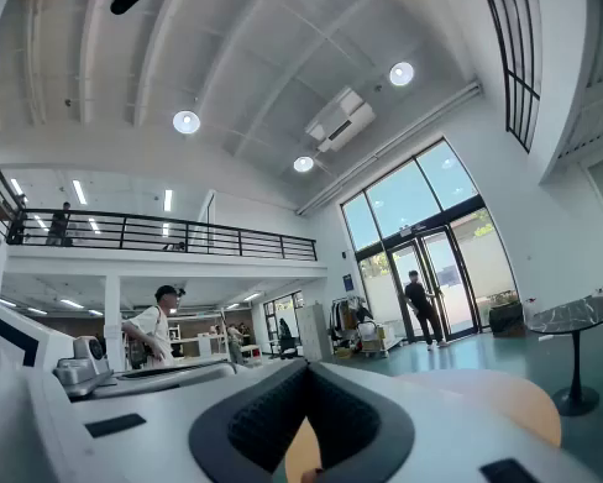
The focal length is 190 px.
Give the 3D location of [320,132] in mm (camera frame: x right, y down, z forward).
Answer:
(425, -2540, 4104)

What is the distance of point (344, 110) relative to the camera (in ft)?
11.46

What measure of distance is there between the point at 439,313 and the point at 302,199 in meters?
5.29

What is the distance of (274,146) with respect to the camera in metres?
5.01

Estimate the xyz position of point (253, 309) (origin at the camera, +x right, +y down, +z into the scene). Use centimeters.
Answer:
(-207.1, 288.0, 750.0)

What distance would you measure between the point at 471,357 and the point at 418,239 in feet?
8.86

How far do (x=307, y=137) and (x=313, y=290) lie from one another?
14.955ft

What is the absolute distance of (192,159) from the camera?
14.588 feet

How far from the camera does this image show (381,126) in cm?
433.1

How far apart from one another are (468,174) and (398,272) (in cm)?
272.1

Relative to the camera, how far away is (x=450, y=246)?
3.31 metres

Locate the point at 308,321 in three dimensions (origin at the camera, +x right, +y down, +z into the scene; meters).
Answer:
(0.197, 2.421, 5.262)

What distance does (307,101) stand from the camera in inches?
157.12

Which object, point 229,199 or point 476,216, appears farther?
point 229,199

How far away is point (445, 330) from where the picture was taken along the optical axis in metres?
3.04

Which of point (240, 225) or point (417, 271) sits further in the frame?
point (240, 225)

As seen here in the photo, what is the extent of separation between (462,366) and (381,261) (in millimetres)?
3085

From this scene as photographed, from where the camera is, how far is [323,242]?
5.85 metres

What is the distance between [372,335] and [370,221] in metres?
2.96

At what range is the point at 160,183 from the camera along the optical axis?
4.58 m

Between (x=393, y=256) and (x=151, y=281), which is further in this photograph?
(x=393, y=256)
